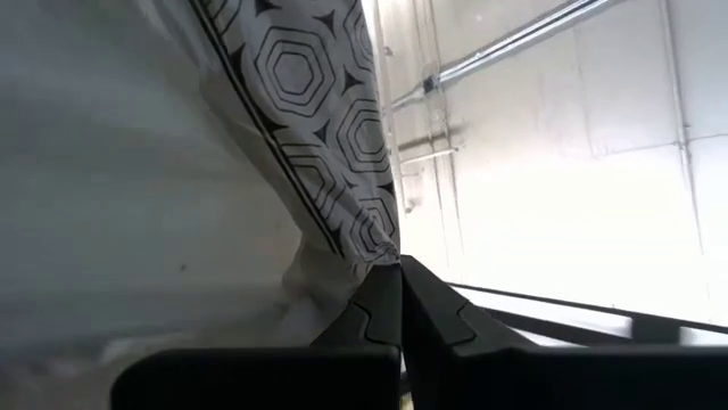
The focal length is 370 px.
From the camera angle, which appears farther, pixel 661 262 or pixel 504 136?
pixel 504 136

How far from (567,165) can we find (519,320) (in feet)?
3.49

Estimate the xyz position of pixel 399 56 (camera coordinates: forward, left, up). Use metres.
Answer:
(3.380, -0.307, 1.398)

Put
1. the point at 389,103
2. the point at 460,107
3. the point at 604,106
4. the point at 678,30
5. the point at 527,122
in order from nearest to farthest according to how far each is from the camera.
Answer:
the point at 678,30 → the point at 604,106 → the point at 527,122 → the point at 460,107 → the point at 389,103

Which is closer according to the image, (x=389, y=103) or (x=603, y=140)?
(x=603, y=140)

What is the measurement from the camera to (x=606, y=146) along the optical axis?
1872 millimetres

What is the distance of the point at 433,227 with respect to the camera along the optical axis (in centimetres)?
309.8

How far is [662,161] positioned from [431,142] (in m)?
1.67

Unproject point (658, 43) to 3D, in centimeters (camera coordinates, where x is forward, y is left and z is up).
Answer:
(166.9, -133.7, 75.3)

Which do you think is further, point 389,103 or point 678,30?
point 389,103

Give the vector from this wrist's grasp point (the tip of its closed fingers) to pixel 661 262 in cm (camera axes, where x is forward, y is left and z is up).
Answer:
(157.5, -135.5, -23.1)

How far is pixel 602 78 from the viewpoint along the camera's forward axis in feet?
6.18

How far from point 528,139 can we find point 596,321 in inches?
53.20

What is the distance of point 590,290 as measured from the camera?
196.0 centimetres

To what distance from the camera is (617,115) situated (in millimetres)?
1827

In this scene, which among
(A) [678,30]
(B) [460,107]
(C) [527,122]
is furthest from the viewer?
(B) [460,107]

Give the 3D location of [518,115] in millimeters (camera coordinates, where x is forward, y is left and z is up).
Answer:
(2338, -967, 591)

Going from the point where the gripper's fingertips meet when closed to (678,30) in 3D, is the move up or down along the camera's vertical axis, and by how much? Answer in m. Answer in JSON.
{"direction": "up", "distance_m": 0.794}

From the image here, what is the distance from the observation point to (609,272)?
1.88 m

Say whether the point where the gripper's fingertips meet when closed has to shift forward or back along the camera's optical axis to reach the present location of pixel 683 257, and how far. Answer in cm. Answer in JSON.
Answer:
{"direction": "forward", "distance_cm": 150.2}

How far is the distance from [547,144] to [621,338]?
4.431ft

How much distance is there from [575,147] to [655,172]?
0.42 metres

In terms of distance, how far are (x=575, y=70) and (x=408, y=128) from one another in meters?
1.54

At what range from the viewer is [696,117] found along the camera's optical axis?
153.8cm

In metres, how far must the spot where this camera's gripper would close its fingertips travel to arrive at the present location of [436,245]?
3.03

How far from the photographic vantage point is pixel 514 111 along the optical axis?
2362mm

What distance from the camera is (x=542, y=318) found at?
4.521 ft
